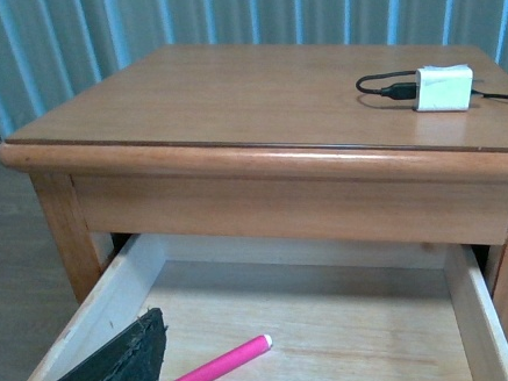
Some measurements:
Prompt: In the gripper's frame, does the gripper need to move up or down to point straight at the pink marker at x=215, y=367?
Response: down

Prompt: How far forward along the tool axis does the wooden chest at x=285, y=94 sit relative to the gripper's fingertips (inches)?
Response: 15.6 inches

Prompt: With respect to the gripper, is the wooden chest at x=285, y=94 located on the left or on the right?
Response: left

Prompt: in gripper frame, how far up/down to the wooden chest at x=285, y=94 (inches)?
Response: 2.3 inches down

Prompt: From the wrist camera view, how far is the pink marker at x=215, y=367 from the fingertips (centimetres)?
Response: 34.5 centimetres

